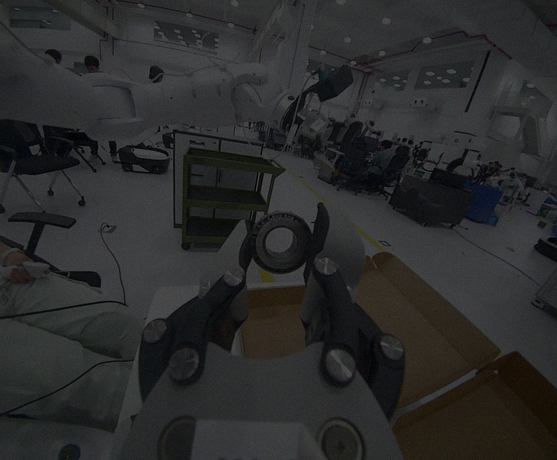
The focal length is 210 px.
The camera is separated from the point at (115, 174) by 2.86 metres.
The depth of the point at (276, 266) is 0.12 metres.
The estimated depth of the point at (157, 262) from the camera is 1.52 metres.
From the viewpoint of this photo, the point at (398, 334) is 0.44 metres away.
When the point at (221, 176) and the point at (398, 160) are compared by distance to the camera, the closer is the point at (221, 176).
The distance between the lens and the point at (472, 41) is 3.80 metres.
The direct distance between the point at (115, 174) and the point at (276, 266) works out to 3.59 metres.
